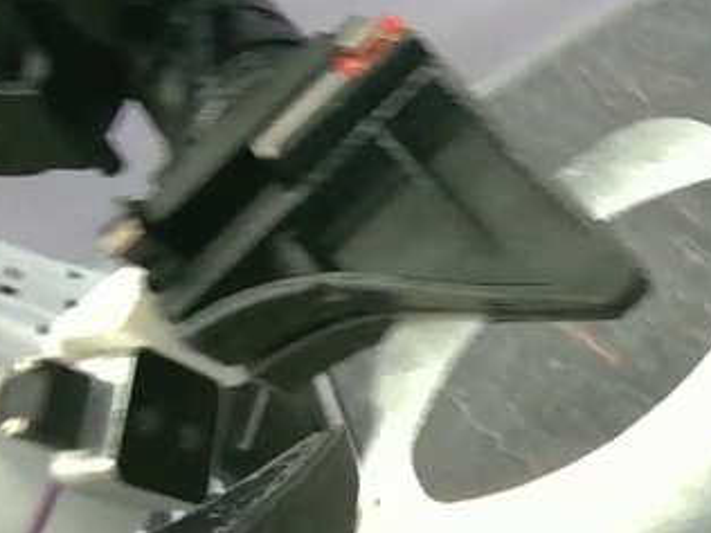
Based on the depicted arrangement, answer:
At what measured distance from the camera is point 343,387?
2.130 feet

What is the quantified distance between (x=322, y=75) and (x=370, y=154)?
23 mm

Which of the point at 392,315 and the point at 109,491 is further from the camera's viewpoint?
the point at 109,491

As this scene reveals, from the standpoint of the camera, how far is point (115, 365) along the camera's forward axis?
11.79 inches

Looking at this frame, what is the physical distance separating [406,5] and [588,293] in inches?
24.56

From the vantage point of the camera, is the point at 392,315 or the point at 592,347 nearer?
the point at 392,315

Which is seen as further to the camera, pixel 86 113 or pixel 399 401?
pixel 86 113

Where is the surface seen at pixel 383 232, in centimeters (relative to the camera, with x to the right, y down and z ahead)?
(0.8, -0.9, 25.8)

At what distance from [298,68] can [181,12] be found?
62 millimetres

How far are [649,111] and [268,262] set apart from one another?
48.7cm

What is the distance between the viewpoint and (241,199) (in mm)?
271

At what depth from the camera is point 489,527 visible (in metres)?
0.215

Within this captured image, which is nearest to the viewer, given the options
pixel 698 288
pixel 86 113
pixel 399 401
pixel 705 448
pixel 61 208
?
pixel 705 448

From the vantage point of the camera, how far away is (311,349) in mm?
282

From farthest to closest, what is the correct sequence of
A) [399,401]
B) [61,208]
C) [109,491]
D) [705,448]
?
[61,208] > [109,491] > [399,401] > [705,448]

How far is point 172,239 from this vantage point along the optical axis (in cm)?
27.1

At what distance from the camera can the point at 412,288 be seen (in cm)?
24.6

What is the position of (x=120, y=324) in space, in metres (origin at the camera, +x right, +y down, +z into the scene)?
(-0.065, 0.017, 0.298)

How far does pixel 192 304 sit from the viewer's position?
0.267m

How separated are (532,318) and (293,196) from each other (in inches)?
2.73

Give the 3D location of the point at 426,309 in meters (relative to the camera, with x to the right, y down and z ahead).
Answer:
(0.019, 0.011, 0.256)

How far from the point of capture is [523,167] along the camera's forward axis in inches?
9.71
